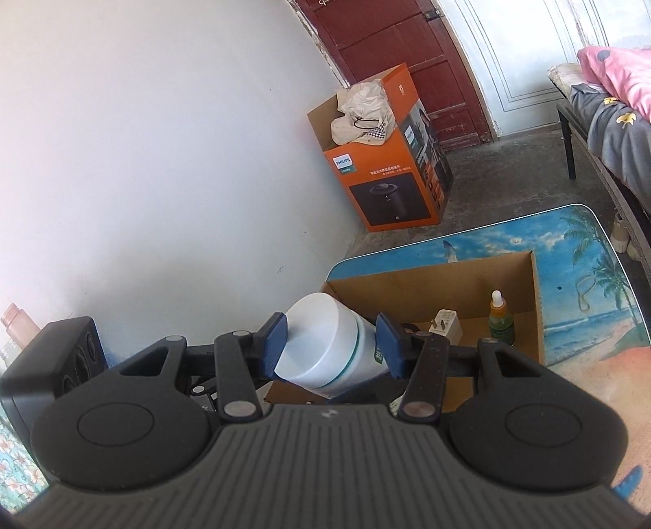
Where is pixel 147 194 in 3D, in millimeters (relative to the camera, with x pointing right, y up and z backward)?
(-605, 187, -871)

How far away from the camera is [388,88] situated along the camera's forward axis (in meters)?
1.17

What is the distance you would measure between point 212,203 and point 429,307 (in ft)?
2.96

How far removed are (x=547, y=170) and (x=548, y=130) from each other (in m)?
0.50

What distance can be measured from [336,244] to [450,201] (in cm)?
65.6

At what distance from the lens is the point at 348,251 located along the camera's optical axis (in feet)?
5.41

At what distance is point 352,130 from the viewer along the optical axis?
1354 millimetres

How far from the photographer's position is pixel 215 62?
3.727ft

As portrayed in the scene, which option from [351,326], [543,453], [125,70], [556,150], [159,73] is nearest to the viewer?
[543,453]

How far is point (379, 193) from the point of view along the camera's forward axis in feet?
4.94

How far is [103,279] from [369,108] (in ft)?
4.30

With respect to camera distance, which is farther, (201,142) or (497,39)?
(497,39)

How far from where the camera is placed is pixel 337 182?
66.03 inches

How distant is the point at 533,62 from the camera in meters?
1.30

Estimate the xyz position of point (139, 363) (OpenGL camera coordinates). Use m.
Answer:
(-0.053, -0.032, -0.069)

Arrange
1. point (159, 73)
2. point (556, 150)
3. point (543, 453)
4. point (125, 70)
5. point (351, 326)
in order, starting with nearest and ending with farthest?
point (543, 453) → point (351, 326) → point (125, 70) → point (159, 73) → point (556, 150)

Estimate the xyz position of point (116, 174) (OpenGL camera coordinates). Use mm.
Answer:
(-688, 244, -782)

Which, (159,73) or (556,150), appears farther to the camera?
(556,150)

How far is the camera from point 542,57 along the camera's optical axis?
49.31 inches

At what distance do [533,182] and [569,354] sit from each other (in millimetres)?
1288

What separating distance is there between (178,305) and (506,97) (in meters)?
2.11

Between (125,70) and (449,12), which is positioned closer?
(125,70)

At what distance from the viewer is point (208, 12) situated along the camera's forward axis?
1107 millimetres
